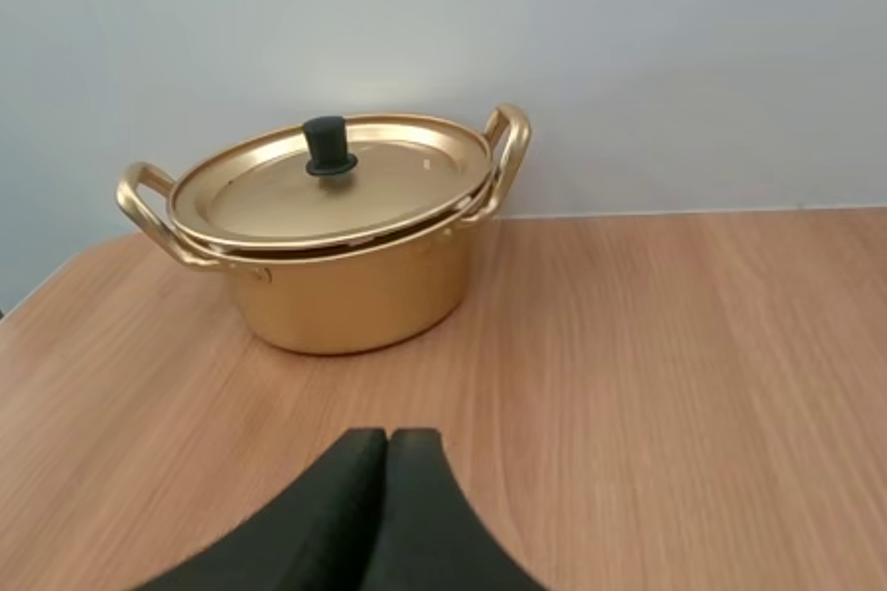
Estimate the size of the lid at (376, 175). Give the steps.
Actual size ≈ 16.4 cm
Edges: (171, 201), (489, 162)
Size in pixels = √((489 - 171)² + (201 - 162)²) = 320 px
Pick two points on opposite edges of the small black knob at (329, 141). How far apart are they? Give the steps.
Actual size ≈ 3.0 cm
Edges: (327, 116), (333, 175)
Size in pixels = √((333 - 327)² + (175 - 116)²) = 59 px
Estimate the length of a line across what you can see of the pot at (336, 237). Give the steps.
Actual size ≈ 11.9 cm
Edges: (319, 119), (337, 352)
Size in pixels = √((337 - 319)² + (352 - 119)²) = 234 px
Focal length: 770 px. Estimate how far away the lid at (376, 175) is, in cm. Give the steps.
Distance from the camera = focal length · actual size / size in pixels = 770 · 16.4 / 320 = 39.5 cm
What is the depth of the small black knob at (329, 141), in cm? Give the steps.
Distance from the camera = focal length · actual size / size in pixels = 770 · 3.0 / 59 = 39.2 cm
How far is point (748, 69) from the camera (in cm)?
44.0
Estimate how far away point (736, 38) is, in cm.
43.2
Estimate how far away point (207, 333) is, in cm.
41.9
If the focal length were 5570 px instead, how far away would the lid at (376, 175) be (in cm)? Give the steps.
Distance from the camera = focal length · actual size / size in pixels = 5570 · 16.4 / 320 = 285.5 cm
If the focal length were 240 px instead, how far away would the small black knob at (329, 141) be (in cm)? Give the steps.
Distance from the camera = focal length · actual size / size in pixels = 240 · 3.0 / 59 = 12.2 cm
